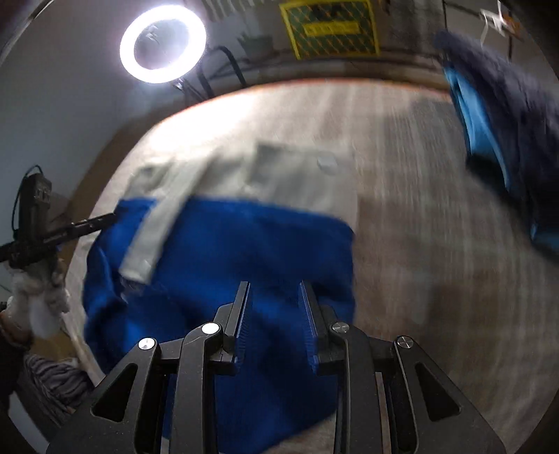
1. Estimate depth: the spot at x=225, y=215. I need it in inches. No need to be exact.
7 in.
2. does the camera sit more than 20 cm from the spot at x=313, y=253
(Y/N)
N.
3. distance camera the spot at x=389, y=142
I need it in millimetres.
207 mm.
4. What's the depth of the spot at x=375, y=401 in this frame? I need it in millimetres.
41 mm.
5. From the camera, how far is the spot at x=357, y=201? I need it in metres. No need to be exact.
0.18 m.
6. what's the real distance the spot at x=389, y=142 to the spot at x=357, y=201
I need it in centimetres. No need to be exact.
10 cm.
